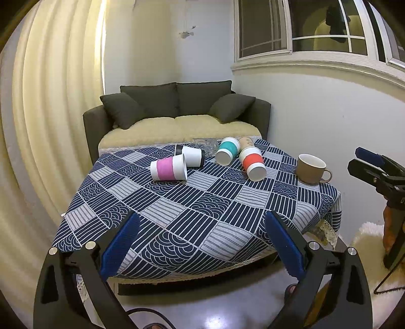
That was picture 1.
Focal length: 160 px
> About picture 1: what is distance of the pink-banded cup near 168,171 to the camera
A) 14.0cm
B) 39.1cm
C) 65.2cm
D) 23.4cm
B
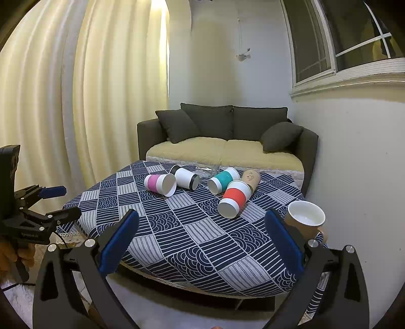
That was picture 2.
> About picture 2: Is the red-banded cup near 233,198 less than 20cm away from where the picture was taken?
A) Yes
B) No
B
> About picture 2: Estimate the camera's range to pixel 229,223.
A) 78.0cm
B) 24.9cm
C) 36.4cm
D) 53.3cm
C
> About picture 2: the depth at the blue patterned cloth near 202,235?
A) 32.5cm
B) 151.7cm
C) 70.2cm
A
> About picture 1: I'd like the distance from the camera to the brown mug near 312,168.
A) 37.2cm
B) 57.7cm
A
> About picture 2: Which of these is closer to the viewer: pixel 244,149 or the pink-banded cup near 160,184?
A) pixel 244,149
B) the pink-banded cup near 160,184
B
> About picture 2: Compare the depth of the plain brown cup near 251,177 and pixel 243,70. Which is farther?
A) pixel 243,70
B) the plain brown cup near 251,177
A
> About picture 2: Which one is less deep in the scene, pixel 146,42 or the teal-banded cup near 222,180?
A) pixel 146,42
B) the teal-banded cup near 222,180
B
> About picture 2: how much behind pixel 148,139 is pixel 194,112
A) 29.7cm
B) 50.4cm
A
